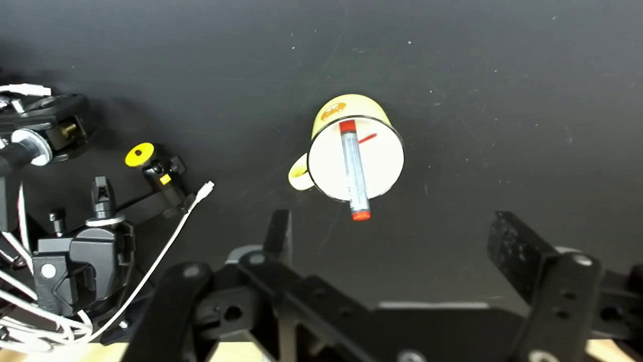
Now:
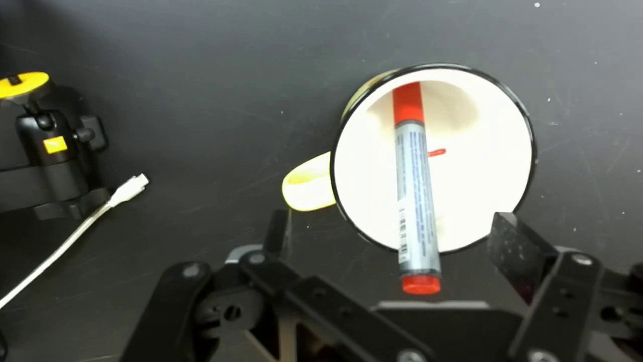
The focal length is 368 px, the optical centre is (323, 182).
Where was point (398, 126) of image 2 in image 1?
[342, 135]
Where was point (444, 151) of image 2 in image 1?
[375, 135]
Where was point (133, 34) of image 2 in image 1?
[186, 108]
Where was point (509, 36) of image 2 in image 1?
[399, 62]
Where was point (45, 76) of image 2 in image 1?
[151, 145]
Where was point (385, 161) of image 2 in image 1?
[336, 158]
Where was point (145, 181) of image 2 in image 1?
[212, 184]
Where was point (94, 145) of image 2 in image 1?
[180, 172]
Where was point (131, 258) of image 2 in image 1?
[214, 227]
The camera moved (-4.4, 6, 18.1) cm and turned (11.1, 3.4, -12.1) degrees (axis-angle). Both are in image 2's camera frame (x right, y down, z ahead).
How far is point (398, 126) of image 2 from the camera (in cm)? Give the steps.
Same point in image 1: (342, 135)
Lens distortion: small
With the camera's turn undone = (342, 135) rotated by (-11.1, -3.4, 12.1) degrees = (322, 209)
Shift in y = 209 − 126 = 83 px
Pixels from centre = 209 − 182 = 27 px
Depth = (focal length × move down − pixels from centre × move ahead) / shift = (368 × 6 − 27 × 18.1) / 83 = (2208 − 488.7) / 83 = 1719.3 / 83 = 20.7 cm
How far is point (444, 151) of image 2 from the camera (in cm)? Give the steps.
Same point in image 1: (375, 135)
Lens distortion: small
With the camera's turn undone = (375, 135) rotated by (-11.1, -3.4, 12.1) degrees = (354, 216)
Shift in x = 354 − 444 = -90 px
Pixels from centre = 354 − 323 = 31 px
Depth = (focal length × move right − pixels from centre × move ahead) / shift = (368 × (-4.4) − 31 × 18.1) / (-90) = (-1619.2 − 561.1) / (-90) = -2180.3 / (-90) = 24.2 cm
